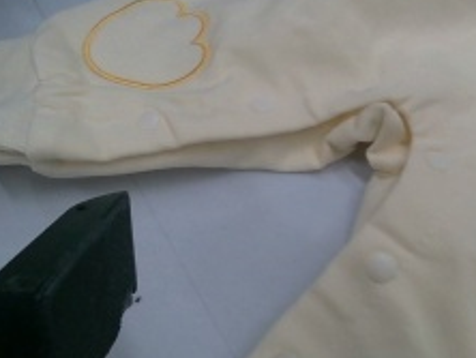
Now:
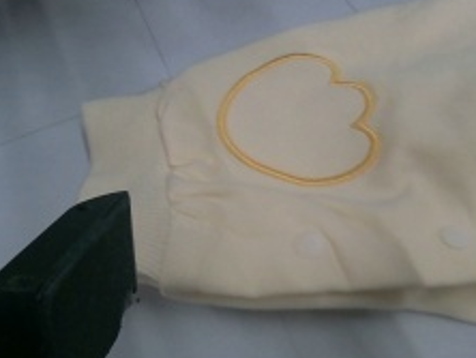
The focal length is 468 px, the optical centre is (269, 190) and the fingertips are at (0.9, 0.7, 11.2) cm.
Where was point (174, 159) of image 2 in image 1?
[42, 75]
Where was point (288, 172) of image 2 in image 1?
[139, 81]
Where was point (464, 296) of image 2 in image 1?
[274, 151]
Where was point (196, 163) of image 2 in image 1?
[60, 76]
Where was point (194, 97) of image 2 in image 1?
[60, 32]
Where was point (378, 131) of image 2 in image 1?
[209, 43]
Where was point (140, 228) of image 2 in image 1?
[10, 119]
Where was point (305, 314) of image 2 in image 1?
[153, 177]
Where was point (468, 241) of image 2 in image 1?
[272, 106]
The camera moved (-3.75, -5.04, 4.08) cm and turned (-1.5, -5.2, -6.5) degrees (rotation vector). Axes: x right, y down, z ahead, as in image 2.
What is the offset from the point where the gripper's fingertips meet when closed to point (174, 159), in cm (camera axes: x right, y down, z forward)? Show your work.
In image 1: (42, 75)
Lens distortion: small
Corrected for the turn = (42, 75) rotated by (1.5, 5.2, 6.5) degrees = (105, 45)
Parallax in y = 45 - 159 = -114 px
Pixels from centre = 45 - 190 = -145 px
Depth = (focal length * move down - pixels from centre * move ahead) / parallax = (468 * (-5.04) - (-145) * 4.08) / (-114) = (-2358.72 - (-591.6)) / (-114) = -1767.12 / (-114) = 15.5 cm
Right of the camera = (x - centre x) * depth / focal length = (174 - 269) * 15.5 / 468 = -3.1 cm
Down from the camera = (y - centre y) * depth / focal length = (159 - 190) * 15.5 / 468 = -1.0 cm
Offset = (right, down, depth) - fingertips = (-3.1, -1.0, 15.5) - (0.9, 0.7, 11.2) = (-4.0, -1.7, 4.3) cm
Between the fingers? no
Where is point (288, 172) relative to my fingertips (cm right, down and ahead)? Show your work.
In image 1: (139, 81)
Lens distortion: small
Corrected for the turn = (139, 81) rotated by (1.5, 5.2, 6.5) degrees = (197, 59)
Parallax in y = 59 - 172 = -113 px
Pixels from centre = 59 - 190 = -131 px
Depth = (focal length * move down - pixels from centre * move ahead) / parallax = (468 * (-5.04) - (-131) * 4.08) / (-113) = (-2358.72 - (-534.48)) / (-113) = -1824.24 / (-113) = 16.1 cm
Right of the camera = (x - centre x) * depth / focal length = (288 - 269) * 16.1 / 468 = 0.7 cm
Down from the camera = (y - centre y) * depth / focal length = (172 - 190) * 16.1 / 468 = -0.6 cm
Offset = (right, down, depth) - fingertips = (0.7, -0.6, 16.1) - (0.9, 0.7, 11.2) = (-0.2, -1.3, 4.9) cm
Between the fingers? no
